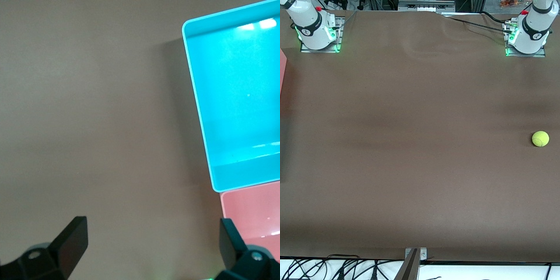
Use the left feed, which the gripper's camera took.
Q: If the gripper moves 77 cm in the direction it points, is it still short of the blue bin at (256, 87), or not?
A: No.
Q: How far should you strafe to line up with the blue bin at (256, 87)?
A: Right by 203 mm.
